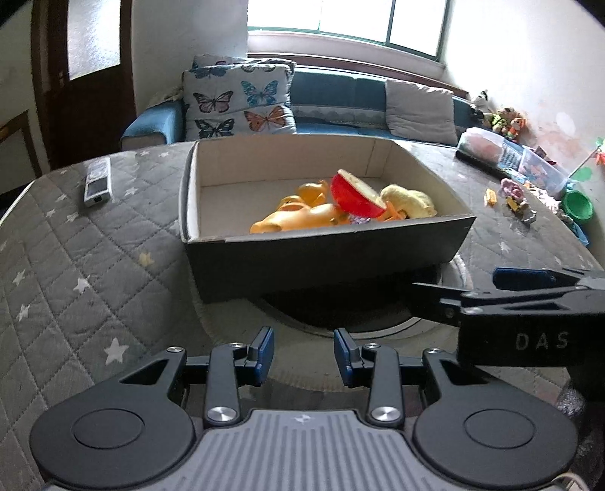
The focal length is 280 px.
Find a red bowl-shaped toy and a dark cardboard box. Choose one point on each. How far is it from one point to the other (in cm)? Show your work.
Red bowl-shaped toy: at (357, 194), depth: about 23.3 cm
Dark cardboard box: at (321, 257), depth: about 21.9 cm
Difference across the image: about 6.3 cm
Depth difference = 23.3 - 21.9 = 1.4 cm
Distance = sqrt(difference across the image^2 + depth difference^2) = sqrt(6.3^2 + 1.4^2) = 6.5 cm
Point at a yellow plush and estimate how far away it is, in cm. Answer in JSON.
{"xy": [410, 198], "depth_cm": 26.9}
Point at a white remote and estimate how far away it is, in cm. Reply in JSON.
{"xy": [97, 182], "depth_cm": 33.6}
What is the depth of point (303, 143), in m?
0.340
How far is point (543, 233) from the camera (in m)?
0.392
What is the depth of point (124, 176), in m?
0.376
